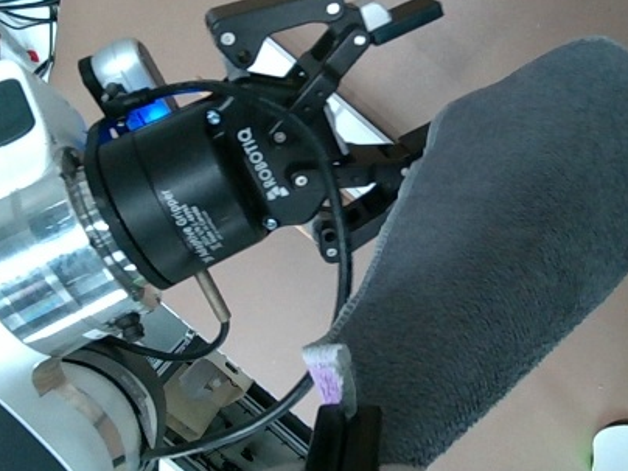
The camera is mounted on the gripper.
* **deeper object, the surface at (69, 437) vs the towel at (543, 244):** surface at (69, 437)
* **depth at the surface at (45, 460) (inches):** 11.0
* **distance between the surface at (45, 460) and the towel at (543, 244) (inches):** 9.1
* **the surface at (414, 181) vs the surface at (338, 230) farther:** surface at (338, 230)
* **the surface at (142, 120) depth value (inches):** 11.5
